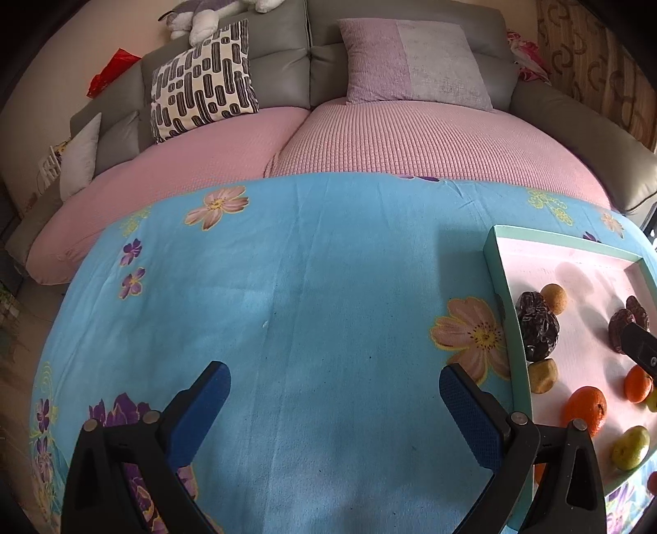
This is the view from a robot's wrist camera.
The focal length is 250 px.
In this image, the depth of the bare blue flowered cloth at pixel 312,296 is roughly 19 cm.
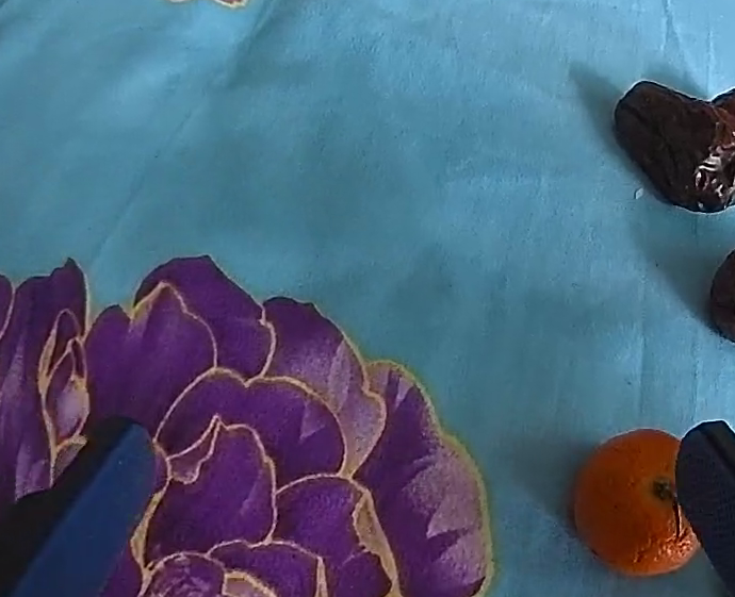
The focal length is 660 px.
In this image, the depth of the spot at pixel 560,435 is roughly 16 cm.
